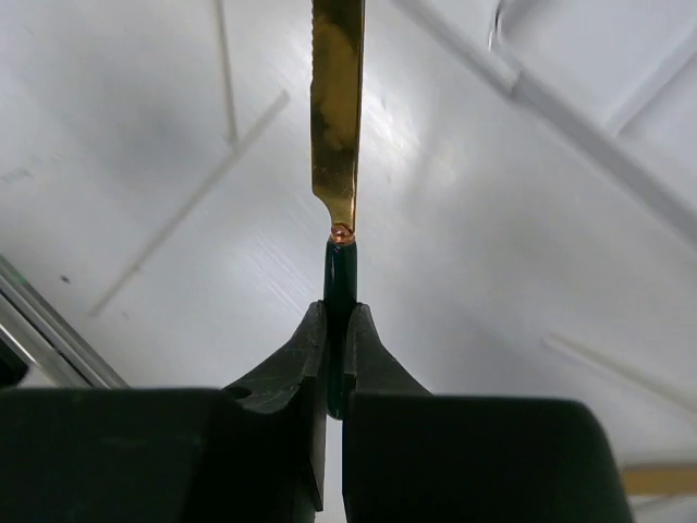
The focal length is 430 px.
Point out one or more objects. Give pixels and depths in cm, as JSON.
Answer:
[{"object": "tray", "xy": [566, 112], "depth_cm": 23.2}, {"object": "gold knife", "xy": [337, 131], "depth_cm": 11.1}]

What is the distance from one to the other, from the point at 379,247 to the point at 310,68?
0.12 m

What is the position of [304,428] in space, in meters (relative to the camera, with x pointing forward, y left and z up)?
(0.061, 0.008, -0.024)

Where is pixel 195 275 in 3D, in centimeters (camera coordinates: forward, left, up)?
(30.7, 11.7, -1.2)

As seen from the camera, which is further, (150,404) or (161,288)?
(161,288)

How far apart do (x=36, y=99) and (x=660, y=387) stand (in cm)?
46.4

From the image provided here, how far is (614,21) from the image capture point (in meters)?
0.22

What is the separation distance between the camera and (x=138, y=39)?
0.945 feet

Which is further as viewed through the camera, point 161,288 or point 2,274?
point 2,274

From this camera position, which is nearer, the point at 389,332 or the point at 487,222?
the point at 487,222

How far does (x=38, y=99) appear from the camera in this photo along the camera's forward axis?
12.30 inches

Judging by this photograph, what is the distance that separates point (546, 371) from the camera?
0.26 m

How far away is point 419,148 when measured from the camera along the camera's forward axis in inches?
10.21

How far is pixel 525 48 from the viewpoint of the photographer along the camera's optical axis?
23.1 cm

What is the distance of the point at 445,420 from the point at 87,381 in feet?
1.29

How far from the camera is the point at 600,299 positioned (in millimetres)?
250

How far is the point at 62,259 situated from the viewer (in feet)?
1.08

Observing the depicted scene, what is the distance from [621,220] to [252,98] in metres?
0.24
